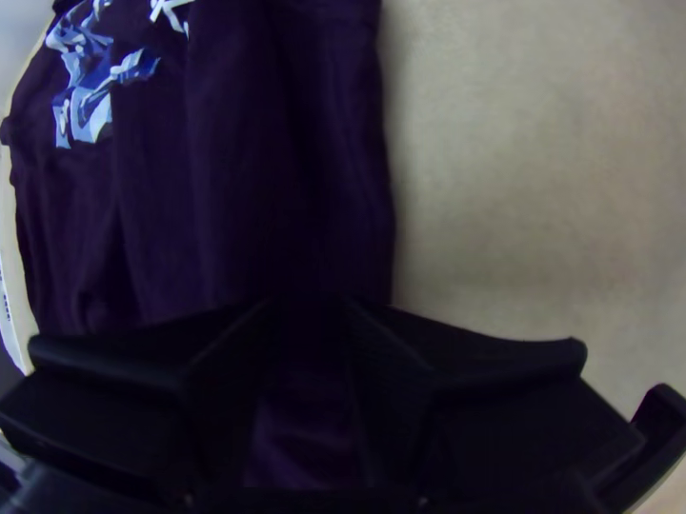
Input: Which of point (182,259) or point (442,20) is the shorter distance from the camera?
Output: Point (442,20)
Input: Compare the depth of point (89,145) and point (386,220); which is closer to the camera?
Output: Point (386,220)
Input: camera to point (563,118) distance pls
In centimeters, please. A rough figure will do.
Output: 10 centimeters
Input: I want to know how far point (549,121) is from the camera. In centimeters, please. A rough figure will do.
Output: 10 centimeters
Input: I need the actual distance from point (563,118) to point (386,220), not the on-screen one. In centimeters, please. A rough figure will do.
Output: 8 centimeters
Input: distance from camera to point (434,267) (centimeters)? A rough figure will do.
Output: 13 centimeters
